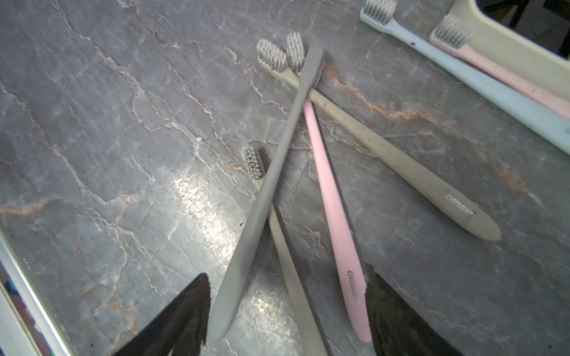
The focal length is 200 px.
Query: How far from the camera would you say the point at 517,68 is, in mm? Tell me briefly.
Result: About 126mm from the camera.
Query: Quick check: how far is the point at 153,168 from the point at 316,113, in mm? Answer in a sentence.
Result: I'd say 120mm.
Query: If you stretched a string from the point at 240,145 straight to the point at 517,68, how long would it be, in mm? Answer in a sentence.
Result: I'd say 184mm.
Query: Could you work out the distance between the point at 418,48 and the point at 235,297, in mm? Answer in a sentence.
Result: My estimate is 195mm.
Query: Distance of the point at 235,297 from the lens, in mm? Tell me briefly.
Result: Estimated at 128mm.
